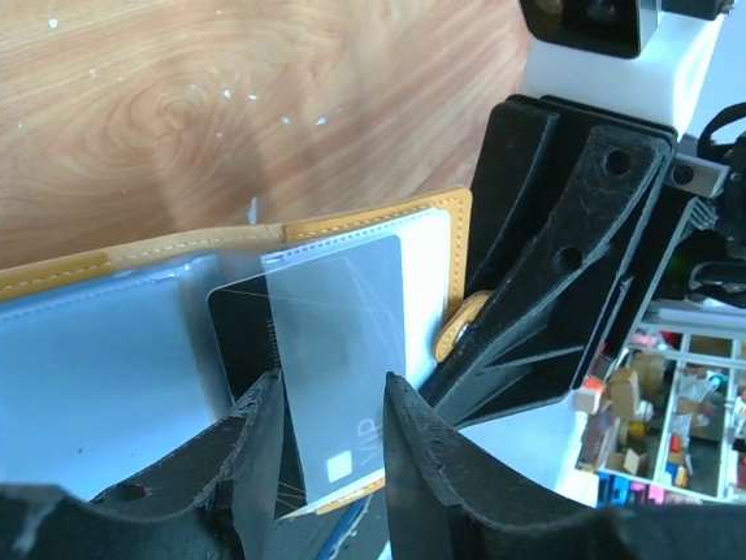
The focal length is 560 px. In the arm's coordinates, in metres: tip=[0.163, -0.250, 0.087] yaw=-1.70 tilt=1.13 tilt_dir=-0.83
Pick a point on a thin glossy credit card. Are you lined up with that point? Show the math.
Thin glossy credit card: pixel (337, 325)
Where the gripper would land if it went straight down: (307, 378)
Error right in the picture ≈ 0.006 m
Error up in the picture ≈ 0.015 m
Picture right, in the arm's axes = (cos(yaw), sin(yaw)) = (cos(-1.70), sin(-1.70)) = (-0.129, -0.992)
Picture up, in the arm's axes = (-sin(yaw), cos(yaw)) = (0.992, -0.129)
Move = error right * picture right + error up * picture up = 0.006 * (-0.129, -0.992) + 0.015 * (0.992, -0.129) = (0.014, -0.008) m
Goal = tip + move = (0.163, -0.250) + (0.014, -0.008) = (0.177, -0.258) m
Distance to move = sqrt(0.014^2 + (-0.008)^2) = 0.016 m
Lined up (within 0.02 m)? 0.016 < 0.02, so yes
